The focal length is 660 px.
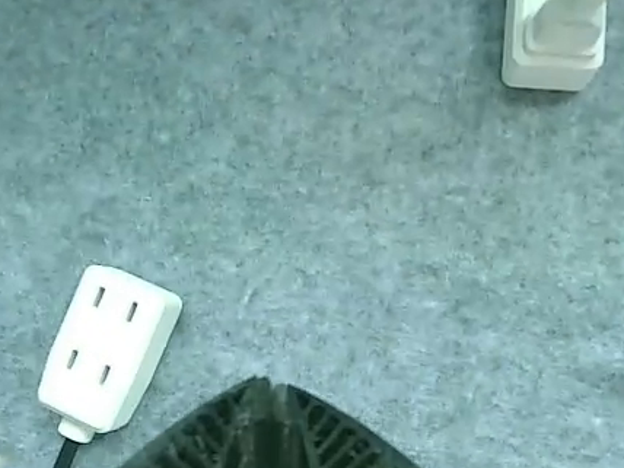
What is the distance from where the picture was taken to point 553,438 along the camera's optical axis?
0.21 meters

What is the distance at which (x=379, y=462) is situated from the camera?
0.10 meters

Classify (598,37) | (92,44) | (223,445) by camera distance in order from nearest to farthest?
(223,445) < (598,37) < (92,44)

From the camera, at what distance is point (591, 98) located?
0.23 meters

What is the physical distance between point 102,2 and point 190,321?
0.13 m

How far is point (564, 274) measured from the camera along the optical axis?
0.22m

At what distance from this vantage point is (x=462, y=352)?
0.22 m

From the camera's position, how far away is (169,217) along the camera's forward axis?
0.24 metres

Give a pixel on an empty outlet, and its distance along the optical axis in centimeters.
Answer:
(110,349), 20.7 centimeters

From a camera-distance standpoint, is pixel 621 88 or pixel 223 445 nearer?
pixel 223 445

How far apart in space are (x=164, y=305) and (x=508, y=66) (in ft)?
0.46

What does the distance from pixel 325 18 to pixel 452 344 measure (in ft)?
0.42

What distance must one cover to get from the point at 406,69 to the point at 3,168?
0.496 ft

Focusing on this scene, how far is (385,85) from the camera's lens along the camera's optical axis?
0.24 meters

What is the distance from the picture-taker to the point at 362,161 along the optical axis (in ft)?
0.77

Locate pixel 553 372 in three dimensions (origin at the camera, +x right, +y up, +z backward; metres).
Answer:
(0.080, -0.046, -0.214)

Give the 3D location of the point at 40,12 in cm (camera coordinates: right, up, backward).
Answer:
(-10.3, 8.4, -25.9)

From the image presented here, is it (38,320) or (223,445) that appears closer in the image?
(223,445)
